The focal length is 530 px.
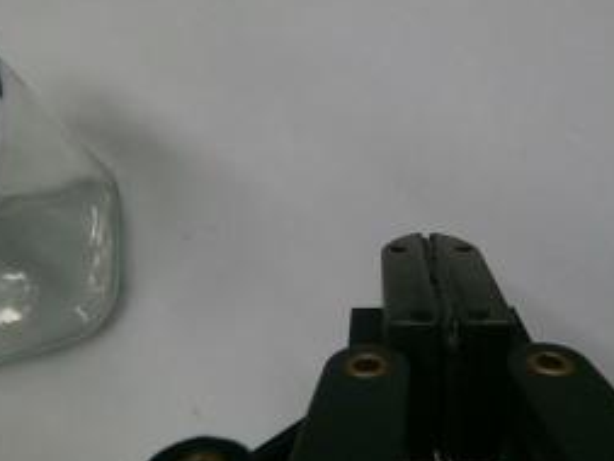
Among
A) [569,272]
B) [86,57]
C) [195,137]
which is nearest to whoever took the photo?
[569,272]

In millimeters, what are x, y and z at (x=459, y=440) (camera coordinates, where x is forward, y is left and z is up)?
(72, -22, -30)

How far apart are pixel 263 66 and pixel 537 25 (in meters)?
0.119

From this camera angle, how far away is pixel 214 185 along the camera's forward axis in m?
0.208

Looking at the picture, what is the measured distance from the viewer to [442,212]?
0.183 m

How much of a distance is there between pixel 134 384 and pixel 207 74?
131 millimetres

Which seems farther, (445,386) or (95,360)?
(95,360)

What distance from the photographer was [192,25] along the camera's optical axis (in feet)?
0.828

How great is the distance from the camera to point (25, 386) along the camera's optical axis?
7.29 inches

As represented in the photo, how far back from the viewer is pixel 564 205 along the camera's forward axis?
17.5 cm

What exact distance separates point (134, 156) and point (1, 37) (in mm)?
111

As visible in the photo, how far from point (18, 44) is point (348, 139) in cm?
17.1

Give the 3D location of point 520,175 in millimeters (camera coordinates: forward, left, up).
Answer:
(184, -78, 20)

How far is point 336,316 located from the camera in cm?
17.4

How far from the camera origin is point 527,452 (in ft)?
0.194

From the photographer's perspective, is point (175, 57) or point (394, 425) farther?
point (175, 57)

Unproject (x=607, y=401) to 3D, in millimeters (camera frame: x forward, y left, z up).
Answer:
(56, -34, -20)

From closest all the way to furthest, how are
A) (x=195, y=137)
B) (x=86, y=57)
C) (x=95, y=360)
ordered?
(x=95, y=360), (x=195, y=137), (x=86, y=57)

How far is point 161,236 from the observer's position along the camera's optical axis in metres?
0.202

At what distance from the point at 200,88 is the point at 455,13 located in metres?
0.115

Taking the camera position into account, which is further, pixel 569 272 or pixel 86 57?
pixel 86 57

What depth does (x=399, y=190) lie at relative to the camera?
0.191 meters

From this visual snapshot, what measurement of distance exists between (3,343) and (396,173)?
148mm
